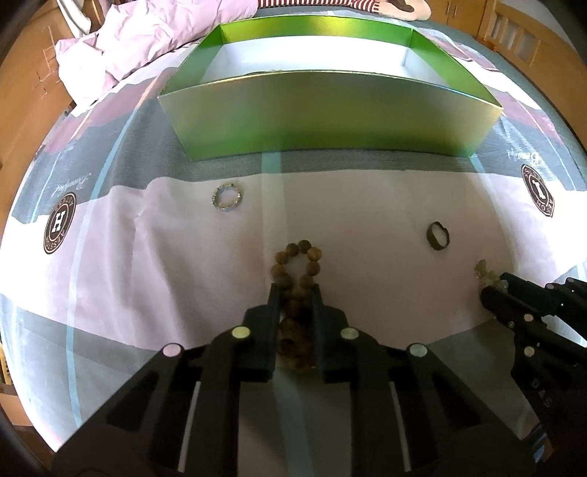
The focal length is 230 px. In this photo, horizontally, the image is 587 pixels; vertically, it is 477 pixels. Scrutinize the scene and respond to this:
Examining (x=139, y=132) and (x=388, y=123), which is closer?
(x=388, y=123)

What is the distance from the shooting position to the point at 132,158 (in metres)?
0.181

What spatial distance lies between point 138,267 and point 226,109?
0.128 meters

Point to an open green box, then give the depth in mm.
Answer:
(330, 109), 136 mm

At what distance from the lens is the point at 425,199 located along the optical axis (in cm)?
15.3

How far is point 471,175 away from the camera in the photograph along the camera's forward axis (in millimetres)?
163

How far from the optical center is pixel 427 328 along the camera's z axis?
0.378ft

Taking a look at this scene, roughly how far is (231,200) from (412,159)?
154 mm

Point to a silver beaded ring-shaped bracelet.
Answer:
(228, 197)

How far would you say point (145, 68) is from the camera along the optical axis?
0.306m

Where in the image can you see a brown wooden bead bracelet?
(298, 273)

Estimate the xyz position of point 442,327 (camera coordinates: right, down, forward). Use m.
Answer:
(0.097, 0.061, 0.114)

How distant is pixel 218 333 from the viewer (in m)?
0.119

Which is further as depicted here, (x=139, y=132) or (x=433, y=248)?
(x=139, y=132)

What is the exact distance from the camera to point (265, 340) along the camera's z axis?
0.075 m

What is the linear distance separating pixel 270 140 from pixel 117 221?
146 millimetres

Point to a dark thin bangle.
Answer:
(438, 236)

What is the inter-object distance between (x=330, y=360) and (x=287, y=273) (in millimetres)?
70

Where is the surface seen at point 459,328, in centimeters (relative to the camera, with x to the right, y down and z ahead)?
(11.2, 6.4, 11.2)

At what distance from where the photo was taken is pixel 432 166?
0.545 ft

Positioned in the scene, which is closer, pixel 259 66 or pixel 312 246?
pixel 312 246

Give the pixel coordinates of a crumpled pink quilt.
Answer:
(146,40)
